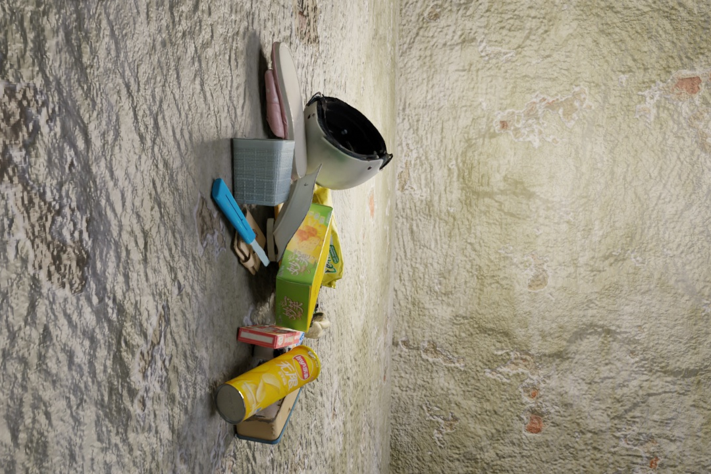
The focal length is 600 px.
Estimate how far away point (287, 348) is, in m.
1.244
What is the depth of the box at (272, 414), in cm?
113.0
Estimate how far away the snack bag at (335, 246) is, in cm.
143.4
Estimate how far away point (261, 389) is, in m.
1.016
